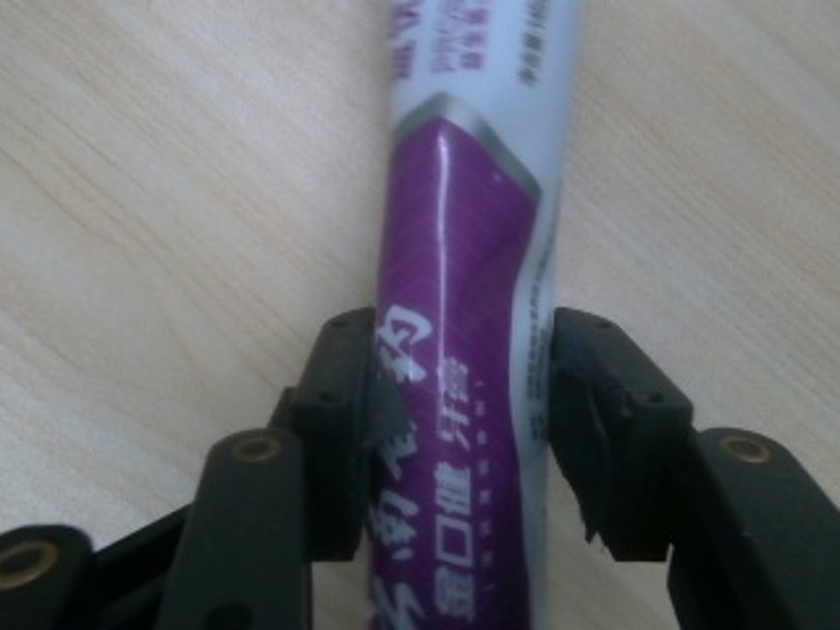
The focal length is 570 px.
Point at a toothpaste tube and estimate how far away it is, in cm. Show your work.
Position in the image: (484, 53)
Edge pixels: (380, 310), (550, 318)
Size in the image = √((550 - 380)² + (318 - 310)²) = 170 px
Actual size ≈ 2.6 cm
Distance from the camera = focal length × actual size / size in the image = 570 × 2.6 / 170 = 8.7 cm
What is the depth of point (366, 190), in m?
0.120
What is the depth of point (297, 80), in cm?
12.0
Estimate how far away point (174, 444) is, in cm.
11.3
